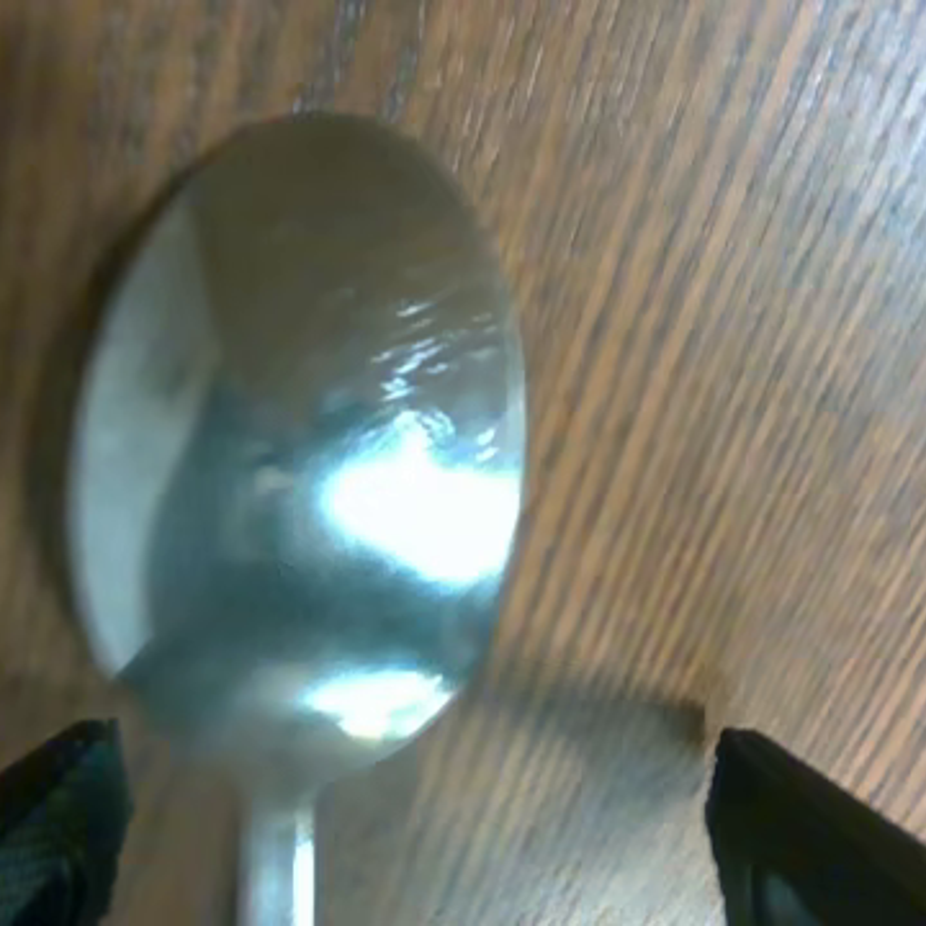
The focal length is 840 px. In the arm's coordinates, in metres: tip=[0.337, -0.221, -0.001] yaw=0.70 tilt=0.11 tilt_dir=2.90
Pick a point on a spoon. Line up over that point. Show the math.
Spoon: pixel (299, 425)
Going straight down, the gripper lands at: (409, 752)
Gap right in the picture ~ -0.011 m
Gap up in the picture ~ 0.041 m
Picture right, in the arm's axes = (cos(yaw), sin(yaw)) = (cos(0.70), sin(0.70)) = (0.765, 0.644)
Picture up, in the arm's axes = (-sin(yaw), cos(yaw)) = (-0.644, 0.765)
Move = gap right * picture right + gap up * picture up = -0.011 * (0.765, 0.644) + 0.041 * (-0.644, 0.765) = (-0.035, 0.024) m
Goal = tip + move = (0.337, -0.221) + (-0.035, 0.024) = (0.302, -0.197) m
Distance to move = sqrt((-0.035)**2 + 0.024**2) = 0.042 m
Lined up already (within 0.02 m)? 0.042 >= 0.02, so no
